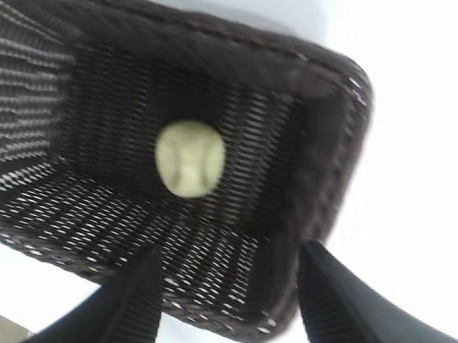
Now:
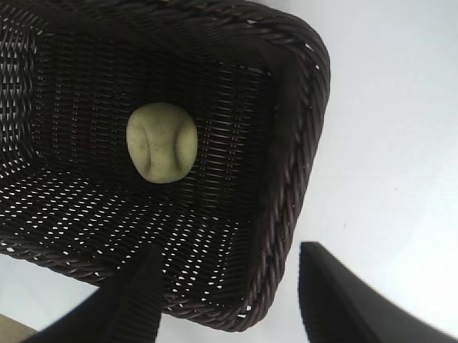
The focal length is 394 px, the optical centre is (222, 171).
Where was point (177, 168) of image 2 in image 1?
[203, 184]
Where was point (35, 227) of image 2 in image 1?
[58, 231]
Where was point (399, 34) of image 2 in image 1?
[424, 76]
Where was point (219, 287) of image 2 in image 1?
[241, 301]
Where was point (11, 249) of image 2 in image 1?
[37, 252]
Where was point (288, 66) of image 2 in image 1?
[328, 97]
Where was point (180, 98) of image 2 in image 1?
[211, 117]
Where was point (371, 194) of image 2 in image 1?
[389, 222]
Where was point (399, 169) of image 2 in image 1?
[417, 201]
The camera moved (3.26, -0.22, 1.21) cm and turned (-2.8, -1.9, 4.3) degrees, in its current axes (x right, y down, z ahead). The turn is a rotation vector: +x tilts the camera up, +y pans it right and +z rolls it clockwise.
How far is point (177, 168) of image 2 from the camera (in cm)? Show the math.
Match in image 1: (203, 184)
Lens distortion: small
With the camera's turn undone = (203, 184) rotated by (2.8, 1.9, -4.3) degrees = (216, 166)
Parallax in x = 216 − 177 = 39 px
Pixels from centre = 216 − 222 = -6 px
Depth = (focal length × move right − pixels from centre × move ahead) / parallax = (394 × 3.26 − (-6) × 1.21) / 39 = (1284.44 − (-7.26)) / 39 = 1291.7 / 39 = 33.1 cm
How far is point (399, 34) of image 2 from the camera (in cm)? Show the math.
Match in image 1: (424, 76)
Lens distortion: small
With the camera's turn undone = (424, 76) rotated by (2.8, 1.9, -4.3) degrees = (435, 38)
Parallax in x = 435 − 399 = 36 px
Pixels from centre = 435 − 222 = 213 px
Depth = (focal length × move right − pixels from centre × move ahead) / parallax = (394 × 3.26 − 213 × 1.21) / 36 = (1284.44 − 257.73) / 36 = 1026.71 / 36 = 28.5 cm
